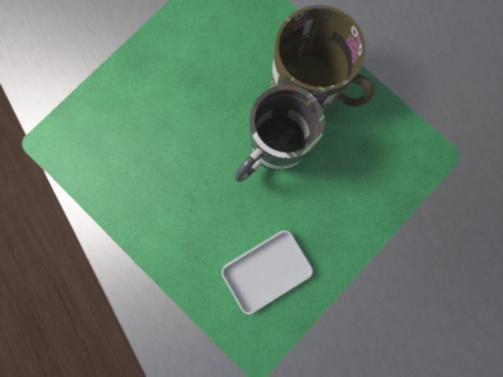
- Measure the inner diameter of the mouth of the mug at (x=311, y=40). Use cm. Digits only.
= 8.6
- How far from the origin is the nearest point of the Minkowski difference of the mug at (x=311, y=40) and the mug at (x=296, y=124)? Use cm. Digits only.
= 0.5
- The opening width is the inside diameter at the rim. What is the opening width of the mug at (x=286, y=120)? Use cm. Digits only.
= 6.4
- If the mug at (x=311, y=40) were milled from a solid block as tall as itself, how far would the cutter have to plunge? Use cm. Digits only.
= 8.3
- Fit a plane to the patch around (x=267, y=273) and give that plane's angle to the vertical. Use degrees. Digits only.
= 90
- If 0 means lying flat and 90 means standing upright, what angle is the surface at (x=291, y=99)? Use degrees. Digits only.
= 90
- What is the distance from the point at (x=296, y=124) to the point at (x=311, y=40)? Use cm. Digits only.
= 10.4
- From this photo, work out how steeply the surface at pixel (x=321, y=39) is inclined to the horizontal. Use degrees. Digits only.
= 88
